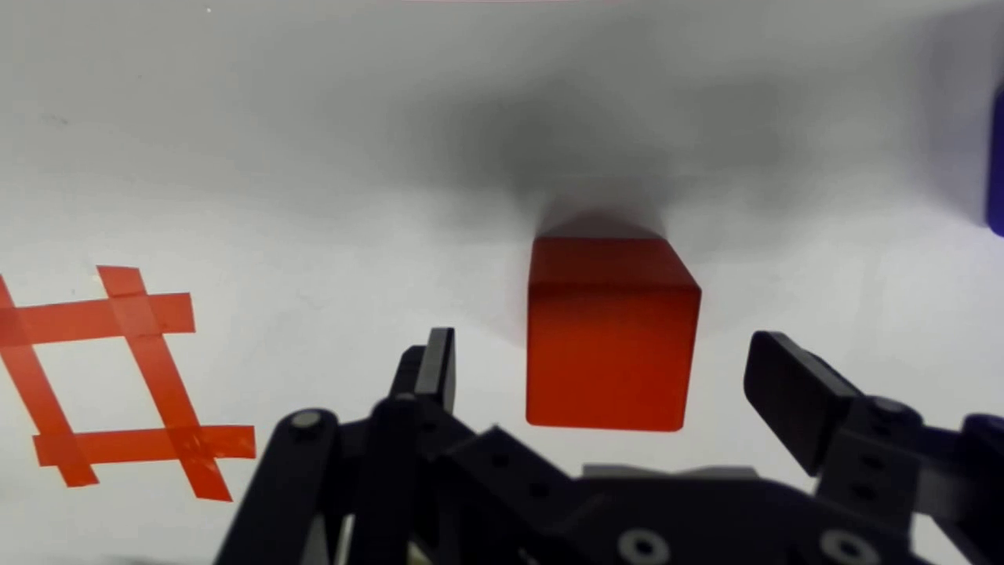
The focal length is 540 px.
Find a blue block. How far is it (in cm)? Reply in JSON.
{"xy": [997, 164], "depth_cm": 17.6}
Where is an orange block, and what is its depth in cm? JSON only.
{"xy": [612, 357], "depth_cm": 16.2}
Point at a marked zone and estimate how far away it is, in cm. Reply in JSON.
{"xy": [110, 384], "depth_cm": 24.6}
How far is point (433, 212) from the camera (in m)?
0.203
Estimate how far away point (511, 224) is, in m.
0.202
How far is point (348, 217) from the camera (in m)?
0.207
